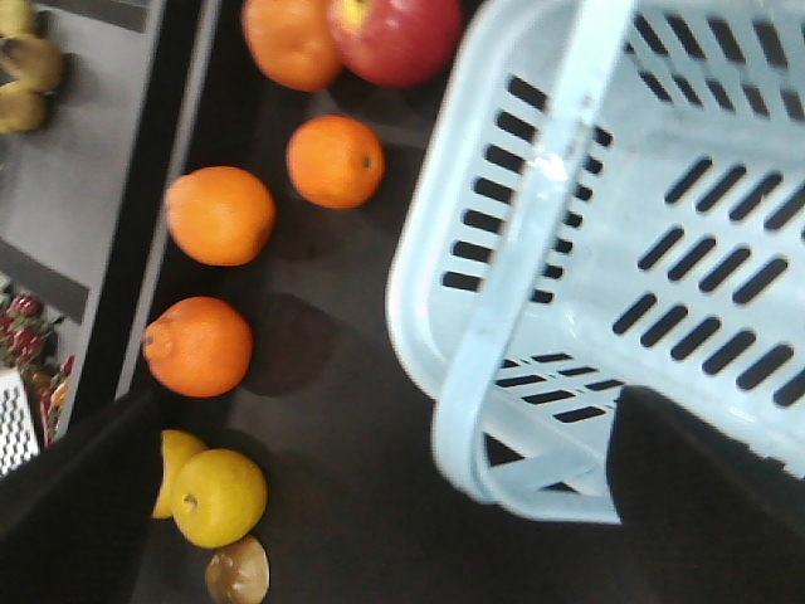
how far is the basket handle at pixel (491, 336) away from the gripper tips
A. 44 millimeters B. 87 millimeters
A
